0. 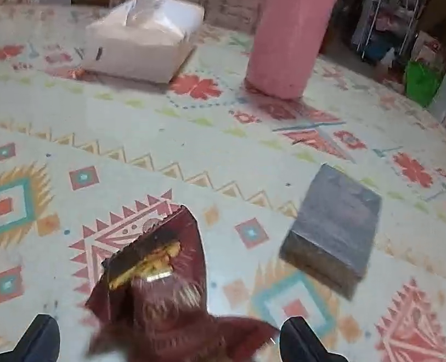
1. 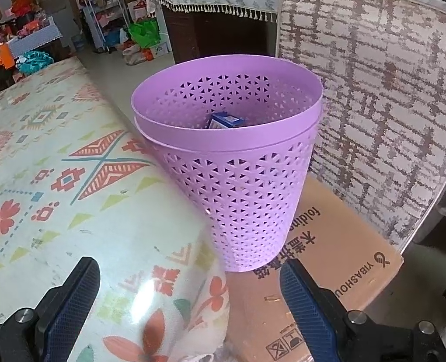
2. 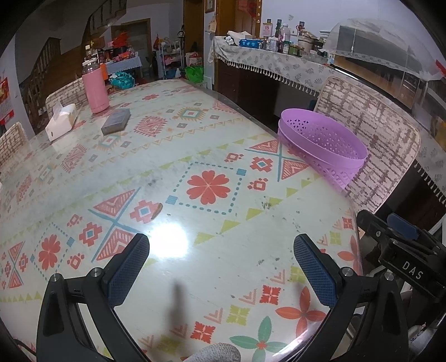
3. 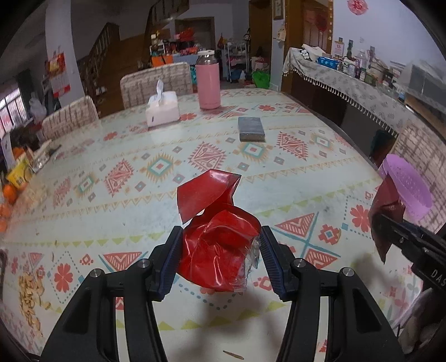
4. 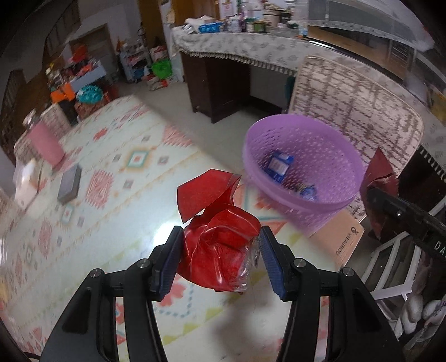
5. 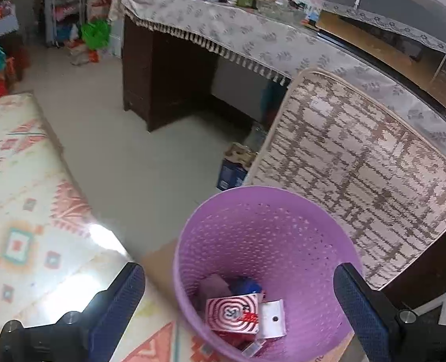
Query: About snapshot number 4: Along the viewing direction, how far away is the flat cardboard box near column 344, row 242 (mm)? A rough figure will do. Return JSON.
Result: {"answer_mm": 376}
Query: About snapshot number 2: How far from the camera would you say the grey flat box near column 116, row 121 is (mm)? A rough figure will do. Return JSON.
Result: {"answer_mm": 307}
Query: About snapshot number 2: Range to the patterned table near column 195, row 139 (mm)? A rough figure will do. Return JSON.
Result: {"answer_mm": 280}
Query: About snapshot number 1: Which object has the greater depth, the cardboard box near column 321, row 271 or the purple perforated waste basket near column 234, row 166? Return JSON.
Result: {"answer": "cardboard box"}
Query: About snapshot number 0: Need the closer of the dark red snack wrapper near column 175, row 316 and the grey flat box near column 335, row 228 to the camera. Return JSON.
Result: {"answer": "dark red snack wrapper"}
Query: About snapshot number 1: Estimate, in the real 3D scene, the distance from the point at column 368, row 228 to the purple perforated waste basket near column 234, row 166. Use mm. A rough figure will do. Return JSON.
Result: {"answer_mm": 328}
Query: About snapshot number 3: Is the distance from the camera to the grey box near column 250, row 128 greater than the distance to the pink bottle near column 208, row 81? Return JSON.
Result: {"answer": false}
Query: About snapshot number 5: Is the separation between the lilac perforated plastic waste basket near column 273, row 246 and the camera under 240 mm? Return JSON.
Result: {"answer": false}
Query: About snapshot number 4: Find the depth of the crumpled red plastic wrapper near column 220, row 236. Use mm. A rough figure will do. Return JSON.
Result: {"answer_mm": 110}
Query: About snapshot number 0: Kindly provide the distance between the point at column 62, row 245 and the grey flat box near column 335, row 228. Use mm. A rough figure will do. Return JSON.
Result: {"answer_mm": 163}
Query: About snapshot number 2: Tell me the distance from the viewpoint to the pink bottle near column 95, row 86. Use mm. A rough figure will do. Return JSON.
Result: {"answer_mm": 345}
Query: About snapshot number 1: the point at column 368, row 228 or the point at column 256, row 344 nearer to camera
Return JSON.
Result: {"answer": "point at column 256, row 344"}
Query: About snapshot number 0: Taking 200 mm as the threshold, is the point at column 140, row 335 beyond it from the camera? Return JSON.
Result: {"answer": false}
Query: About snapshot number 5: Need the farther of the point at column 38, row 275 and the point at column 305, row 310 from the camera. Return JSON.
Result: {"answer": "point at column 305, row 310"}
